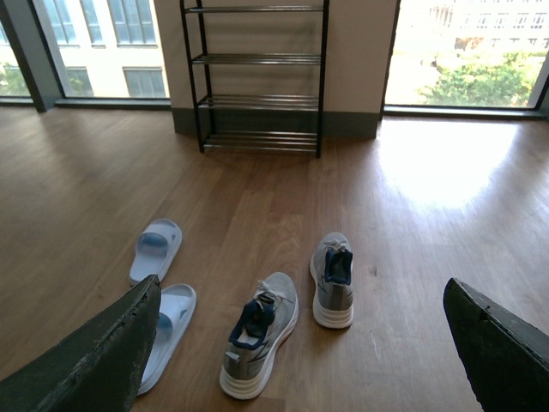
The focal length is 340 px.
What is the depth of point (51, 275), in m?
0.824
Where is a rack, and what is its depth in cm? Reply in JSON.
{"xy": [290, 141], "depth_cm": 154.1}
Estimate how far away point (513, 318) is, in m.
0.079
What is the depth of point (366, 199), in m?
1.113
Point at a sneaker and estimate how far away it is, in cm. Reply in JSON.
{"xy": [268, 319], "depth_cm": 55.9}
